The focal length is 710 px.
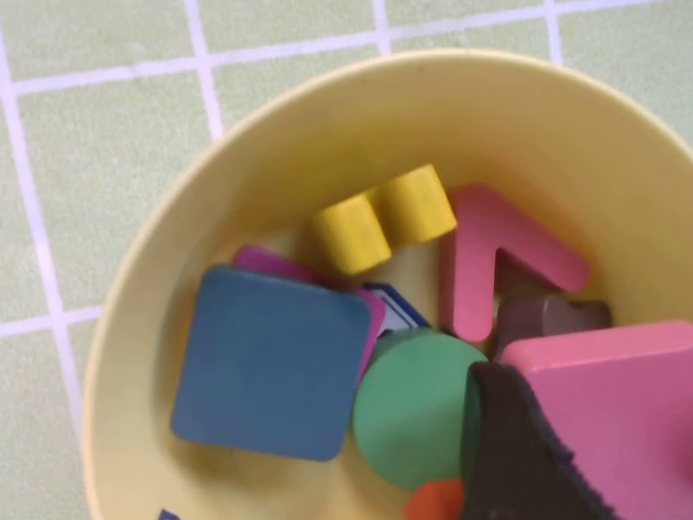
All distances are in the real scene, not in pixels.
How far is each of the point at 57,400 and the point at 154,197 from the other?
46 mm

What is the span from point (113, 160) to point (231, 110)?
0.086 feet

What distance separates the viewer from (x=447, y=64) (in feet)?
0.36

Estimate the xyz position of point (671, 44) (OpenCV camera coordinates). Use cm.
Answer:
(7.5, -5.0, 16.6)

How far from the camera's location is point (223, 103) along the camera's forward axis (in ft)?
0.49

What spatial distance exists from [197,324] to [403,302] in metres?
0.05

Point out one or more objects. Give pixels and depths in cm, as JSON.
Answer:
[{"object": "yellow block", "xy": [387, 218], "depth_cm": 12.9}, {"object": "bowl", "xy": [328, 130], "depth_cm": 12.3}, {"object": "blue square", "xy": [269, 359], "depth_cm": 12.9}, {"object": "green disc", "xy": [409, 408], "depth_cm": 14.4}, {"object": "pink angle", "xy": [492, 252], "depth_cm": 15.0}]

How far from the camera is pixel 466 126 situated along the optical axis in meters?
0.13

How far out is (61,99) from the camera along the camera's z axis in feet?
0.47

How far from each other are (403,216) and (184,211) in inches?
1.46

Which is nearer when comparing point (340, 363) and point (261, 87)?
point (340, 363)

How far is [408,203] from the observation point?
0.399 ft

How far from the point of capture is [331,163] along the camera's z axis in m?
0.14

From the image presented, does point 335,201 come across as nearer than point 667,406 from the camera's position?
No

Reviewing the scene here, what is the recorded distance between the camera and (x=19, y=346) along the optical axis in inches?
5.75

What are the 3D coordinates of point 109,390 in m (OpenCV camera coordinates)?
(-0.036, 0.020, 0.108)

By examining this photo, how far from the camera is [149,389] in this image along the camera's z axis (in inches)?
4.88
